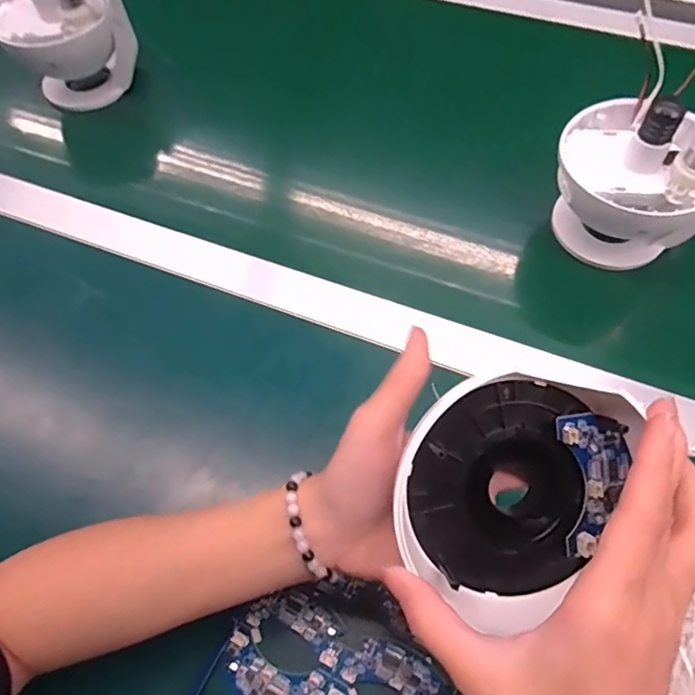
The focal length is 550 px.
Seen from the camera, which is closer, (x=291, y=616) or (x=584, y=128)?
(x=291, y=616)

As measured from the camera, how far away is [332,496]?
24.5 centimetres

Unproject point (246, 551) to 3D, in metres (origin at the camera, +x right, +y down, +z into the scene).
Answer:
(-0.048, 0.098, 0.256)

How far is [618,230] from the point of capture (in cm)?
40.7

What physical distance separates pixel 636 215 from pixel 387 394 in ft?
0.875

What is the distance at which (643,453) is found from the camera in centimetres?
19.3

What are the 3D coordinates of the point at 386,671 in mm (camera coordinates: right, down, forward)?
(23, 188, 305)

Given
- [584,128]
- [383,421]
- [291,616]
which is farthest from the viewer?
[584,128]

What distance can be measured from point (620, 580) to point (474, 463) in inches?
3.05

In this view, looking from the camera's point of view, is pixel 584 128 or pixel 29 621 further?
pixel 584 128

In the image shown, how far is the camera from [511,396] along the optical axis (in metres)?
0.246

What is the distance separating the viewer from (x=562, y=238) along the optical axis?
1.551 feet

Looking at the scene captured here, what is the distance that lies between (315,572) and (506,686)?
98 millimetres

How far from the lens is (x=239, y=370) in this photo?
0.429 metres

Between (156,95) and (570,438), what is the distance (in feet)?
2.418

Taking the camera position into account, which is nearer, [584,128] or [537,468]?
[537,468]

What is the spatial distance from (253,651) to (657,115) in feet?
1.429

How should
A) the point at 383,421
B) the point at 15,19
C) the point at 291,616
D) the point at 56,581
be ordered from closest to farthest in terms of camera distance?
the point at 383,421 → the point at 56,581 → the point at 291,616 → the point at 15,19

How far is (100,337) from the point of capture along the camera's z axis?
1.450 feet

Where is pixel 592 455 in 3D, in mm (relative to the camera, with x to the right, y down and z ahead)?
(109, 49, 240)

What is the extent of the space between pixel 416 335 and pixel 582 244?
0.288m

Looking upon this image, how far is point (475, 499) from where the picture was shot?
0.806ft

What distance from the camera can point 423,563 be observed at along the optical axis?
0.236 m
